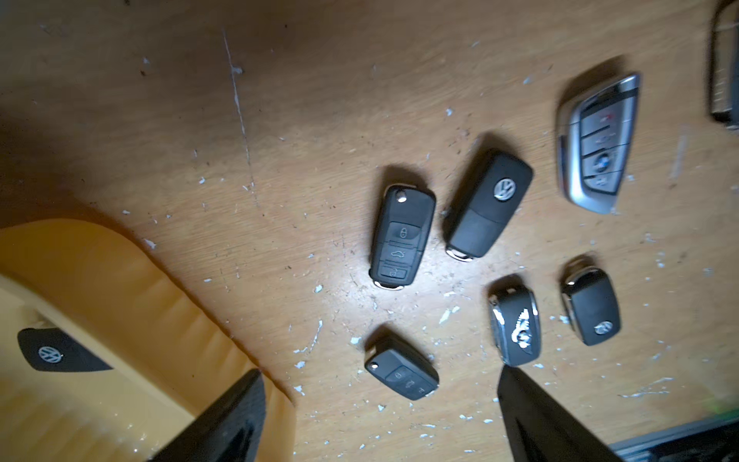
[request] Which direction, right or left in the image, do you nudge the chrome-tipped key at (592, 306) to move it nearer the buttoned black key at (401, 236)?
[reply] Left
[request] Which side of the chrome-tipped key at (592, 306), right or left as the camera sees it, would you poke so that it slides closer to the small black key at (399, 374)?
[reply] Right
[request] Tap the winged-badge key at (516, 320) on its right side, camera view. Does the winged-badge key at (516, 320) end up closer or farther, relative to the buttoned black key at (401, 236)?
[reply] Closer
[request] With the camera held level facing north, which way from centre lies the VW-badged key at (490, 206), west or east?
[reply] East
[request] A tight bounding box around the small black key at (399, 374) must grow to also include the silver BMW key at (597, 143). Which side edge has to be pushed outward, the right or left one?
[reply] Right
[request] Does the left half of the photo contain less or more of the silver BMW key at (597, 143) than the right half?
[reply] Less
